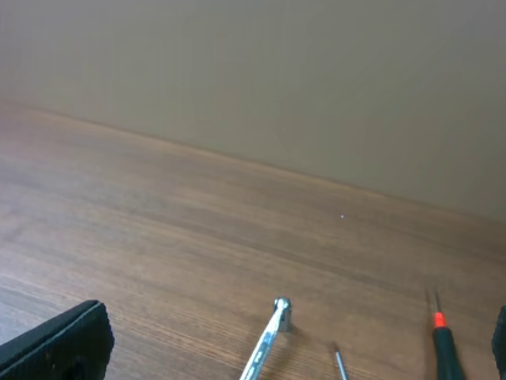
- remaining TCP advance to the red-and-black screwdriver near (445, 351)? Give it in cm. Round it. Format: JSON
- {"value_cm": 17}
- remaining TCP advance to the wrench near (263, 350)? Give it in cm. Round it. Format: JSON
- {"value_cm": 15}
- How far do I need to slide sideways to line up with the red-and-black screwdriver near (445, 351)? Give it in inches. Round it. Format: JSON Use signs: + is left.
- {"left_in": -5}
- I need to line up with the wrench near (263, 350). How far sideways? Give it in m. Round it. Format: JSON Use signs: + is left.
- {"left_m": 0.03}
